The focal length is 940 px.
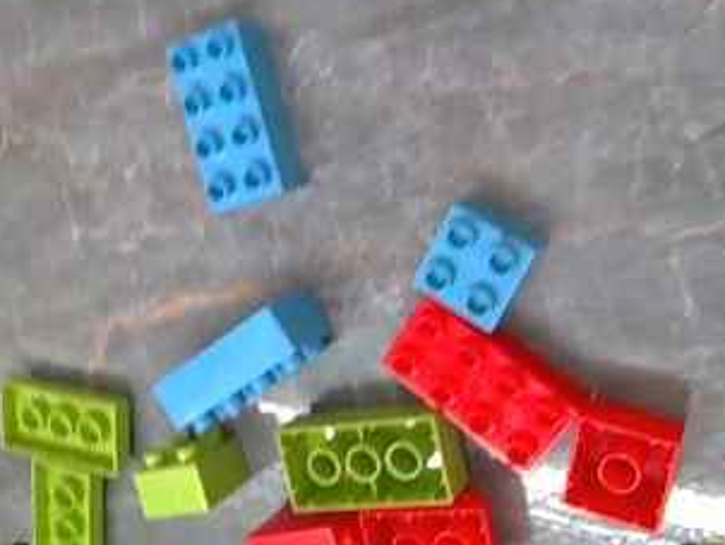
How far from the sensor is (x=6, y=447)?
0.439 metres

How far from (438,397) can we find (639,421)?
66 millimetres

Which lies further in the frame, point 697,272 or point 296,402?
point 296,402

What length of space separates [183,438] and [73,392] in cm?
5.8

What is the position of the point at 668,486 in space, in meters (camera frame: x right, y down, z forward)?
(0.094, 0.065, 0.292)

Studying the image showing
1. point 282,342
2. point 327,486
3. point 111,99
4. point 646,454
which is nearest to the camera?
point 646,454

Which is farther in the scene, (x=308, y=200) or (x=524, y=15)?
(x=308, y=200)

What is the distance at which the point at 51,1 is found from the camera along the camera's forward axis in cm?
38.2

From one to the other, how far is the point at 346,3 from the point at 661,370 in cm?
16.6

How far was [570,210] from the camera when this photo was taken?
1.028 feet

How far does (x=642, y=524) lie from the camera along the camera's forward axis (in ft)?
0.986

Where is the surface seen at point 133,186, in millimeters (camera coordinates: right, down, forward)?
(-94, -36, 383)

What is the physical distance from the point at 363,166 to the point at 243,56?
0.191 feet

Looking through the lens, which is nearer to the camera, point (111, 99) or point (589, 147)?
point (589, 147)

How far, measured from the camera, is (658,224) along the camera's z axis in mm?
303

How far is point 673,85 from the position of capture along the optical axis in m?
0.293

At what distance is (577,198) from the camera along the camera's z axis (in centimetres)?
31.2

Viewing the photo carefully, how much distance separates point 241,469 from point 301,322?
0.077 meters

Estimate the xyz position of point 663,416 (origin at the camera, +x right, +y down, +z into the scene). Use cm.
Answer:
(10.0, 4.8, 31.4)

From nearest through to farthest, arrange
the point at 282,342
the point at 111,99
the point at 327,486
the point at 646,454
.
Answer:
the point at 646,454, the point at 282,342, the point at 327,486, the point at 111,99

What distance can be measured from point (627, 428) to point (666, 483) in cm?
2.1

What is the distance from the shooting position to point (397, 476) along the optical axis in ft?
1.131

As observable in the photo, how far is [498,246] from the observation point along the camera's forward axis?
30.5 cm
